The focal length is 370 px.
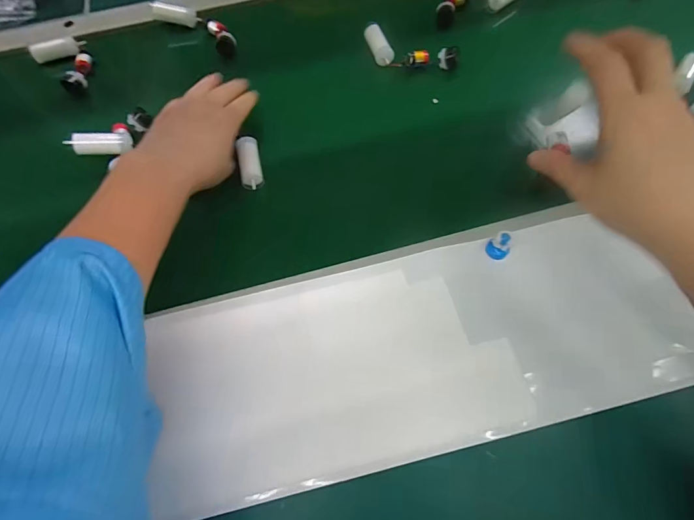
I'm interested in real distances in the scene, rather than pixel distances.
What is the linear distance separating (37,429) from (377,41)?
447 millimetres

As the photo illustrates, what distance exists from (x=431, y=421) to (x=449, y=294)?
0.097 m

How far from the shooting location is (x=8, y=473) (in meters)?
0.146

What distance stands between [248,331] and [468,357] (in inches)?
6.64

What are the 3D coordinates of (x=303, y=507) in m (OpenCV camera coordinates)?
(-0.037, 0.210, 0.315)

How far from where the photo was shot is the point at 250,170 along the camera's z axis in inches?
14.30

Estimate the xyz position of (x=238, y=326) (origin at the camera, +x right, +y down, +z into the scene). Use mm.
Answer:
(-83, 52, 287)

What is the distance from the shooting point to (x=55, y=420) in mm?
168

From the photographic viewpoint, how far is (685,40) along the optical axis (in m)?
0.582

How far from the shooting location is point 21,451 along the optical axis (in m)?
0.154

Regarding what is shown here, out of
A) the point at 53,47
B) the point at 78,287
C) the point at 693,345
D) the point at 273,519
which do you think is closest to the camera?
the point at 78,287

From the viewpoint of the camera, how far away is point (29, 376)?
6.80 inches

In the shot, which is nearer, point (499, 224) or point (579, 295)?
point (579, 295)

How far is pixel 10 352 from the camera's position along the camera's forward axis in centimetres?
17.4

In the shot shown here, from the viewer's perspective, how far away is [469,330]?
0.293 metres

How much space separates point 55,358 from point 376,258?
22.8cm

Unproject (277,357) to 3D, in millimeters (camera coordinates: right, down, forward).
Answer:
(-53, 74, 286)

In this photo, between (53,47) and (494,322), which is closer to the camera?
(494,322)

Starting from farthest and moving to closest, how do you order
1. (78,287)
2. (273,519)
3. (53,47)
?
(53,47), (273,519), (78,287)

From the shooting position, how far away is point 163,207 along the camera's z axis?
0.862 ft

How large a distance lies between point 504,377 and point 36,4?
28.07 inches

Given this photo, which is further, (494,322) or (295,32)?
(295,32)

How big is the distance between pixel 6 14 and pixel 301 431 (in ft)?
2.155
